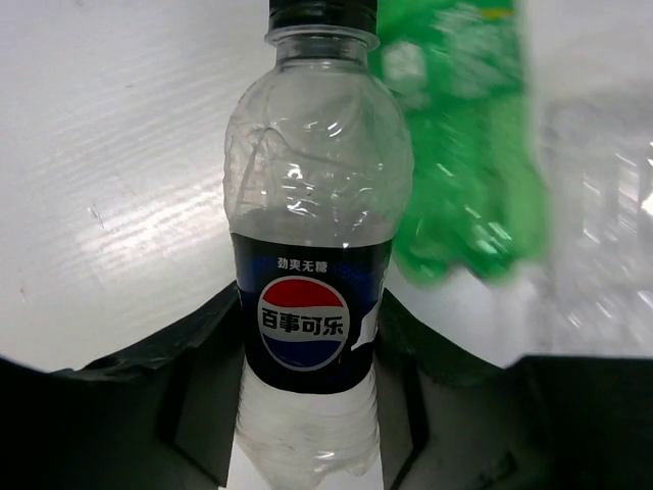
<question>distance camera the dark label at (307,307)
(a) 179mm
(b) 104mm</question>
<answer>b</answer>
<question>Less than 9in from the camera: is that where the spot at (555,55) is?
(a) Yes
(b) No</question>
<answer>a</answer>
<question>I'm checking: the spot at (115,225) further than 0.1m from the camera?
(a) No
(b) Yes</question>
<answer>b</answer>
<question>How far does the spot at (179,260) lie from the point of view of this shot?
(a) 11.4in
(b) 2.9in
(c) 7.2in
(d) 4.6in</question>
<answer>c</answer>
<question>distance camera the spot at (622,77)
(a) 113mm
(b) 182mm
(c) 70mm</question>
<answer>b</answer>
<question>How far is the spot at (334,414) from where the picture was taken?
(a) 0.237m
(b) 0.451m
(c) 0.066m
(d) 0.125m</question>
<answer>d</answer>
